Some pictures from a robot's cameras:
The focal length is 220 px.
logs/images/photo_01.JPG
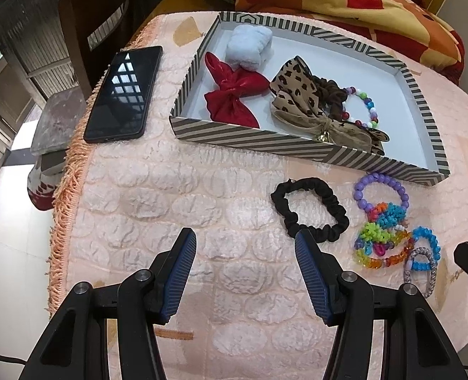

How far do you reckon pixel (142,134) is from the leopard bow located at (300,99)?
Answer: That's roughly 6.4 inches.
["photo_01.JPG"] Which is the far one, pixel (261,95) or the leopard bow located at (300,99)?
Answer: Pixel (261,95) is deeper.
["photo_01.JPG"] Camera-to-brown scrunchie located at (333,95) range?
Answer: The camera is 8.1 inches from the brown scrunchie located at (333,95).
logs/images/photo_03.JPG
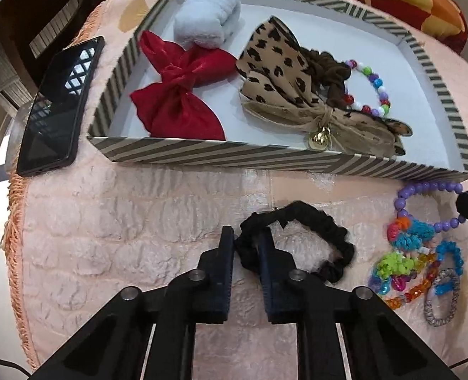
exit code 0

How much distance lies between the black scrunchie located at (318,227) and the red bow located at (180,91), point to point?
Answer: Somewhere around 4.8 inches.
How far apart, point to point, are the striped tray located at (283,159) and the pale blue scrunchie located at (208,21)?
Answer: About 4.9 inches.
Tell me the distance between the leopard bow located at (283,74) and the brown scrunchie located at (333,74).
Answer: Somewhere around 2.0 inches.
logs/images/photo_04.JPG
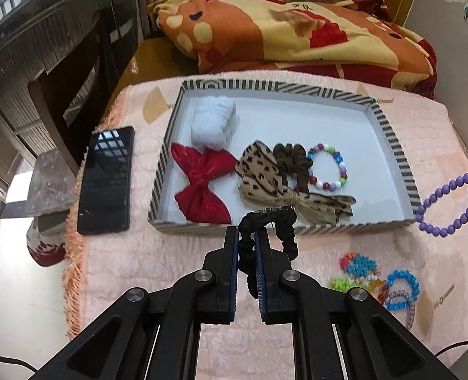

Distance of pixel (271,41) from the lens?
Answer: Looks like 11.5 inches.
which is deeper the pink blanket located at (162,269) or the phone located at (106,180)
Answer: The farther one is the phone.
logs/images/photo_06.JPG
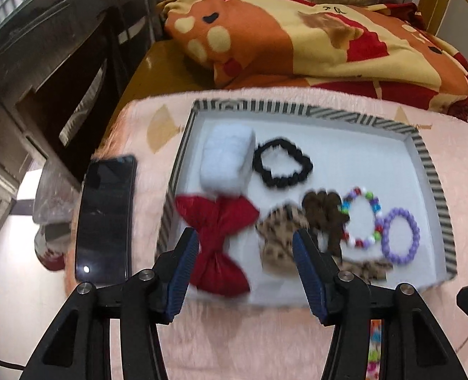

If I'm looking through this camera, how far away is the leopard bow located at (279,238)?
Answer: 6.8 inches from the camera.
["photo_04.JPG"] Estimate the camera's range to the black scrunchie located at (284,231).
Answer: Somewhere near 5.4 inches.
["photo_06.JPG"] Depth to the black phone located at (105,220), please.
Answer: The depth is 8.5 inches.
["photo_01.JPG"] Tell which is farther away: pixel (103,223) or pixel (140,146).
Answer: I'd go with pixel (140,146).
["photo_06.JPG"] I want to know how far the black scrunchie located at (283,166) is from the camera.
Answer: Its depth is about 9.7 inches.
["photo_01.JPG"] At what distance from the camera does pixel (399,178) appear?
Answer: Roughly 8.0 inches.
